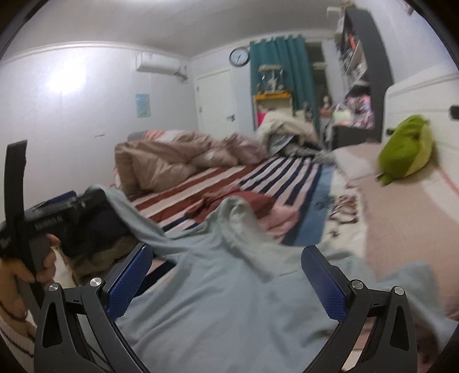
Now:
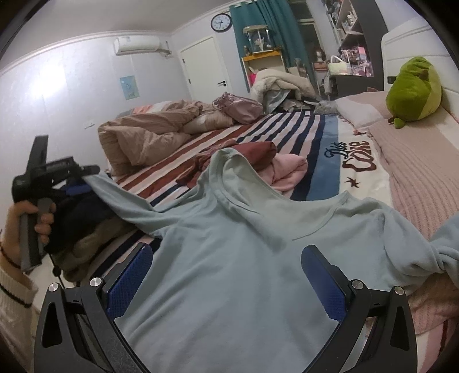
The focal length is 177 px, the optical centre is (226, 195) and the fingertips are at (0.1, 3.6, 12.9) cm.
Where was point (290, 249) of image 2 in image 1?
[277, 281]
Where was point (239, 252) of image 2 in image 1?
[237, 279]
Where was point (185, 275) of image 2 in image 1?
[195, 293]
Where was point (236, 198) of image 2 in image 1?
[238, 239]
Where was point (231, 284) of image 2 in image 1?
[231, 301]
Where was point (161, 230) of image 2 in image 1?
[173, 256]
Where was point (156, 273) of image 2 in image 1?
[169, 288]
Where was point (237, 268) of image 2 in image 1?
[235, 290]
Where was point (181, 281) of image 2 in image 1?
[192, 296]
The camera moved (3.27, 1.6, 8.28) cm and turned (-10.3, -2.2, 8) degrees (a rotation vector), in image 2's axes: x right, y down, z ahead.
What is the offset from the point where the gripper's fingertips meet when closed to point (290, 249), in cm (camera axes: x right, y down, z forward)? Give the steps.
Same point in image 1: (277, 281)
Lens distortion: too large to triangulate
Depth by eye ≈ 19.8 cm
Right of the camera ≈ 7.8 cm
Down from the camera ≈ 6.6 cm
From the fingertips = (right, down, depth) − fingertips = (7.8, 6.6, 19.8) − (0.1, 3.6, 12.9) = (7.7, 3.0, 6.9) cm
If I closed now, would that point be between the fingertips? no
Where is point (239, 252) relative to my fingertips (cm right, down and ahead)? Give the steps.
Same point in image 1: (237, 279)
Lens distortion: too large to triangulate
Depth by eye ≈ 23.1 cm
Right of the camera ≈ 1.8 cm
Down from the camera ≈ 7.7 cm
From the fingertips = (right, down, depth) − fingertips = (1.8, 7.7, 23.1) − (0.1, 3.6, 12.9) = (1.7, 4.1, 10.2) cm
If I closed now, would that point be between the fingertips? no
